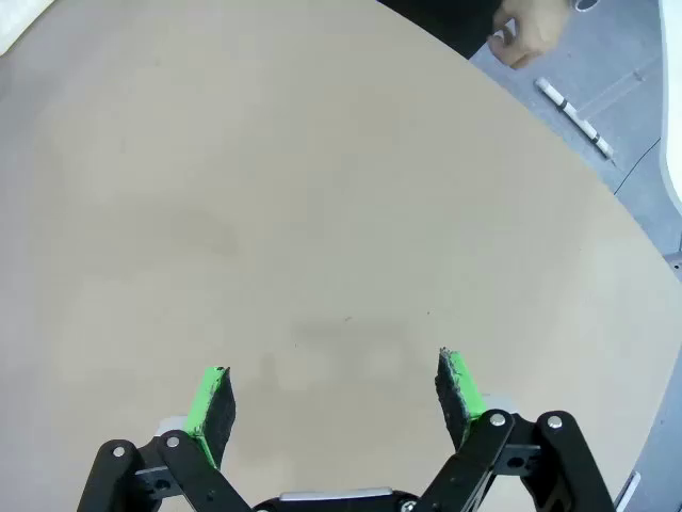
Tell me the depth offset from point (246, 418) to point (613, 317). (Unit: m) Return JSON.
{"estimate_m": 0.061}
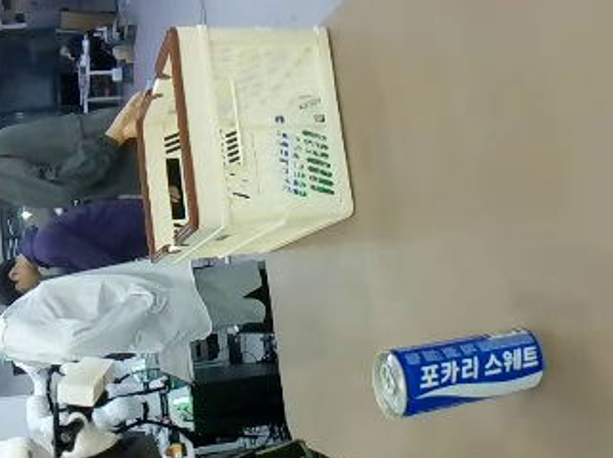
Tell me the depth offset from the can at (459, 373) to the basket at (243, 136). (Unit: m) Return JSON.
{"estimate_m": 0.310}
